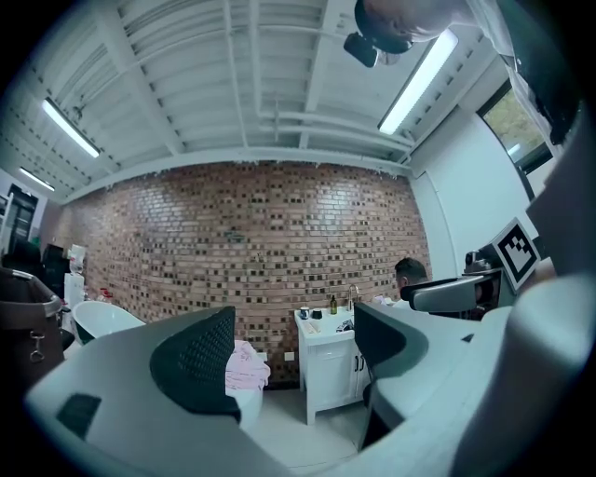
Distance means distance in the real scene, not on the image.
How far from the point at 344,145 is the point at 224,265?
229.2 centimetres

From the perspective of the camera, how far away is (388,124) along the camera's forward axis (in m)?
1.086

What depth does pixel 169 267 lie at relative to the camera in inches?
45.43

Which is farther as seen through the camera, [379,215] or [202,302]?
[379,215]

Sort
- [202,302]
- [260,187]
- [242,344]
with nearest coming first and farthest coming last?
[242,344] < [202,302] < [260,187]

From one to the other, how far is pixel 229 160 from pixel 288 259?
1.418m

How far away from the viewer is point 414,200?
1763 millimetres

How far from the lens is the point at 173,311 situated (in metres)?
1.048

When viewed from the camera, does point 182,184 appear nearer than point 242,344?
No

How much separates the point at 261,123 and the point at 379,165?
5.529ft

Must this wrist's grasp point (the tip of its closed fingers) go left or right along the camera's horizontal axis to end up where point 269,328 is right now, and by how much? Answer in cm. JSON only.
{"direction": "left", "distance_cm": 25.3}

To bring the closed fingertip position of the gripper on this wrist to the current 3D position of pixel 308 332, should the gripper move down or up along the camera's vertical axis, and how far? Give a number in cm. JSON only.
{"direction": "down", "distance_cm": 55.5}

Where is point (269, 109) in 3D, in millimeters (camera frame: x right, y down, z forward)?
(-314, -1482, 1297)

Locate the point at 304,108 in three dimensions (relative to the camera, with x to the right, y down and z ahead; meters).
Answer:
(0.085, -1.473, 1.289)

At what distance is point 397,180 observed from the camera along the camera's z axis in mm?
1816

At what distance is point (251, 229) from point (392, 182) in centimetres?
205.0

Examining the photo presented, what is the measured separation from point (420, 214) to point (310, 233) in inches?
69.41

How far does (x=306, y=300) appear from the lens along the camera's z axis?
48.67 inches

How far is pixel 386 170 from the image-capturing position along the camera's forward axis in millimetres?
1804

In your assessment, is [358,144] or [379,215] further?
[358,144]

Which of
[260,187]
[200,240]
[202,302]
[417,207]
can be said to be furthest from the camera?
[417,207]

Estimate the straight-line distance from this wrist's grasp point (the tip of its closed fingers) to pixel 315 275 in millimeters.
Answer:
1247

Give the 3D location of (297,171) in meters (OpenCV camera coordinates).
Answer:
(0.011, -0.776, 1.600)

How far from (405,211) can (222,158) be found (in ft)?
8.367

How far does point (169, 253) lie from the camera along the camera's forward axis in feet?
3.893

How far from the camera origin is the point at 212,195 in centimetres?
140.6

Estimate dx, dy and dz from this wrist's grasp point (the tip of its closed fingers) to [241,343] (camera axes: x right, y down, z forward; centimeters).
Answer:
(-43.4, 77.6, 79.1)
